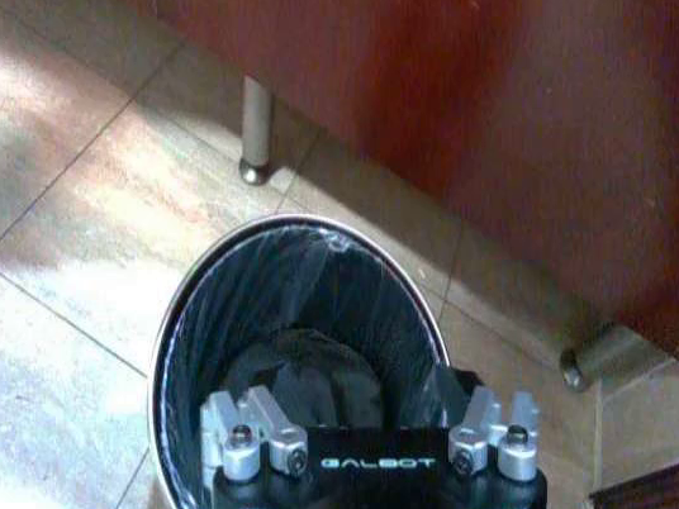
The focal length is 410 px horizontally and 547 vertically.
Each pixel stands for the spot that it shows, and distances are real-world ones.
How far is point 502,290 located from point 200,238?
51.4 centimetres

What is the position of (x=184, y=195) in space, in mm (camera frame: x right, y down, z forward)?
(-249, -71, 663)

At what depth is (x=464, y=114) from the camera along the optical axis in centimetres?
43.6

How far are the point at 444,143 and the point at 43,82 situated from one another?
0.664 metres

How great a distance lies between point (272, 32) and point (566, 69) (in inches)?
12.16

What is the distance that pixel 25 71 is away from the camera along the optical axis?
69.0 centimetres

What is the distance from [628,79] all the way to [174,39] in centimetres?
74.5

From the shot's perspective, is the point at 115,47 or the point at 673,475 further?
the point at 115,47

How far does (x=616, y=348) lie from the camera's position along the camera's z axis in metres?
0.605

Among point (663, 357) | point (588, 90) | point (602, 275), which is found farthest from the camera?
point (663, 357)

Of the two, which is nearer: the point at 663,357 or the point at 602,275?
the point at 602,275

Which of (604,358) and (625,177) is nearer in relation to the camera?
(625,177)

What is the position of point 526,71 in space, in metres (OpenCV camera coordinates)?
(0.176, -0.130, 0.386)

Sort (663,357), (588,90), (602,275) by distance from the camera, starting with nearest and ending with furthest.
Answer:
(588,90)
(602,275)
(663,357)

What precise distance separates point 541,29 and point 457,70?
0.080 meters

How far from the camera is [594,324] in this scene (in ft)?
2.423

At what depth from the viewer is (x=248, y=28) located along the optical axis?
0.484m

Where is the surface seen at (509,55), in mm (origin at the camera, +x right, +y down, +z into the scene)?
(159, -140, 383)

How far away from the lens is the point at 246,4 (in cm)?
46.8

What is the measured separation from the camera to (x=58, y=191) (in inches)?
24.35

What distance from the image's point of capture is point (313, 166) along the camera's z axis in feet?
2.441

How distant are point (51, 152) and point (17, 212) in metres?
0.090

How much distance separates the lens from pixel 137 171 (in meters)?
0.663
